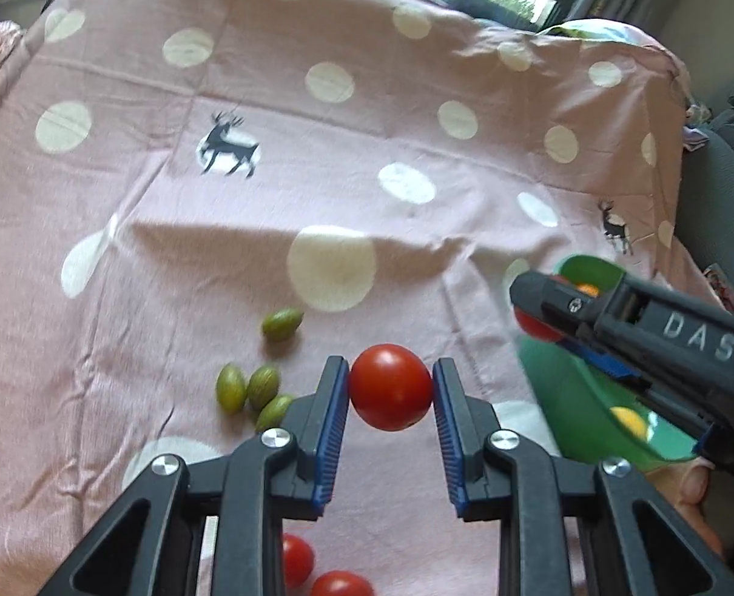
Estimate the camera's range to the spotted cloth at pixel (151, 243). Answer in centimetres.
22.5 centimetres.

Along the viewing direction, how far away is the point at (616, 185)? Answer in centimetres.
52.2 centimetres.

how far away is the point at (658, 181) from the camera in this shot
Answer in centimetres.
52.0 centimetres.

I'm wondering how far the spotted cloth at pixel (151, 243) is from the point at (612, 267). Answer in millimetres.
388 millimetres.

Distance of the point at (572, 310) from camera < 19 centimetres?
Yep.

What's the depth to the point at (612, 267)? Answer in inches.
11.6 inches.

